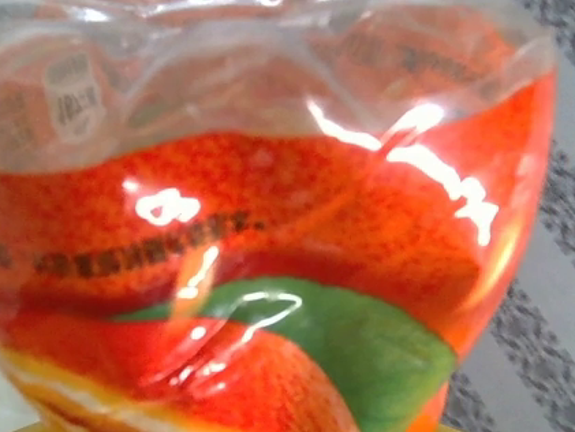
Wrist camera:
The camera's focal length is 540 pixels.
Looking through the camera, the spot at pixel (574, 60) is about 670mm away.
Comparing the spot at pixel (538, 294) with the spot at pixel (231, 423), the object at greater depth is the spot at pixel (538, 294).
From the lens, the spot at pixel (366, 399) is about 61mm away.
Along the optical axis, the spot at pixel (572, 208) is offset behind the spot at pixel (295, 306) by 613mm.
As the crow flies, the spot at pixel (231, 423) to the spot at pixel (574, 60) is 733mm.
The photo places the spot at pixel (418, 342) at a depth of 63mm.
